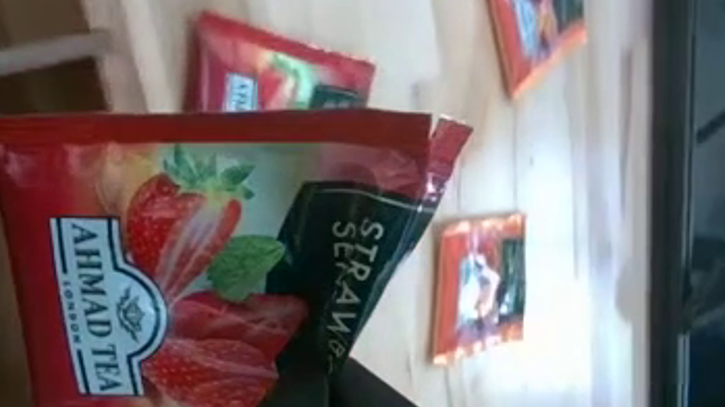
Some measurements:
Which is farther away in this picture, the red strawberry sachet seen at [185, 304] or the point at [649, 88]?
the point at [649, 88]
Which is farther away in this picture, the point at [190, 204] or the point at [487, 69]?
the point at [487, 69]
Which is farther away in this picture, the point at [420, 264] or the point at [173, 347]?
the point at [420, 264]
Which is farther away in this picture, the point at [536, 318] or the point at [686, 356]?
the point at [686, 356]
